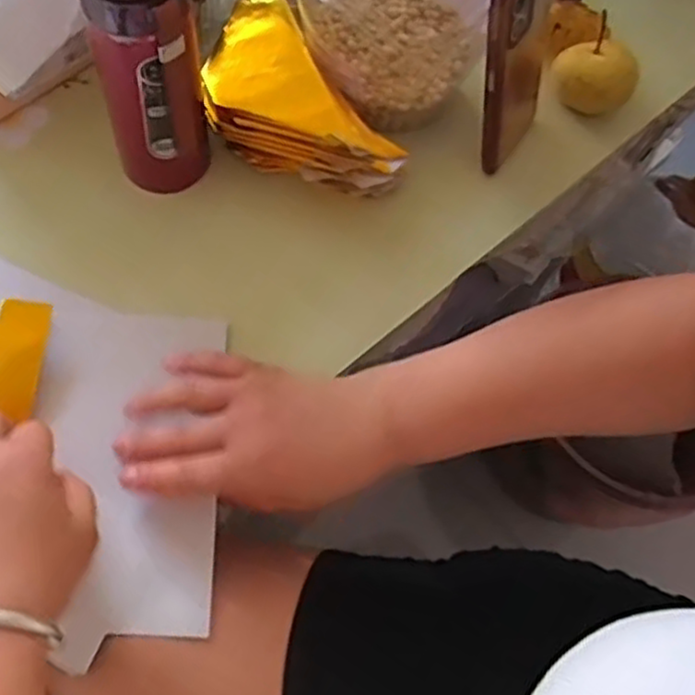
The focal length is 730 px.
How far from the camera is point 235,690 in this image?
0.421m

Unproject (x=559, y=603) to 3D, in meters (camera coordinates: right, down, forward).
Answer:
(0.138, 0.166, 0.545)

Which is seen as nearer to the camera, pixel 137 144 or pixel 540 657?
pixel 137 144

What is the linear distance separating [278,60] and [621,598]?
43.5 cm

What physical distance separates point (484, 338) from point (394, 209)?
139 millimetres

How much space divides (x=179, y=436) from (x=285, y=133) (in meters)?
0.218

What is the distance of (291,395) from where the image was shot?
0.428 meters

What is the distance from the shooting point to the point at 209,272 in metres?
0.513

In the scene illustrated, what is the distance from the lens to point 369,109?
530 mm

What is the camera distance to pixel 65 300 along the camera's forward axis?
18.39 inches

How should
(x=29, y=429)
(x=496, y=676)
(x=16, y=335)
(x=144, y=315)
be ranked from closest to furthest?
(x=29, y=429), (x=16, y=335), (x=144, y=315), (x=496, y=676)

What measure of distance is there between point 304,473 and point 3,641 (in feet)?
0.559

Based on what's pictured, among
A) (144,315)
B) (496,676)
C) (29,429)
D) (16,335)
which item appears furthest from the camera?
(496,676)

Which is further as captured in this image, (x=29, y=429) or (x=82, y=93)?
(x=82, y=93)

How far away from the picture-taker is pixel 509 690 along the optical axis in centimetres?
53.8

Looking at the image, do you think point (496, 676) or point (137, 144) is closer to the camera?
point (137, 144)

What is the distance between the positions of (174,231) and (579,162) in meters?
0.311

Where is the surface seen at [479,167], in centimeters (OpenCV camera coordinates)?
(9.9, -13.9, 55.8)

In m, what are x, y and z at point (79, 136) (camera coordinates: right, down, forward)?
(-0.205, -0.161, 0.519)

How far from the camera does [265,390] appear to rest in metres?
0.429

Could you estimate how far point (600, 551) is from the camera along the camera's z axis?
1011 millimetres

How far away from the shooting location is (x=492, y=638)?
54.3 centimetres

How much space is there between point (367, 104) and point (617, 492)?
0.433 m
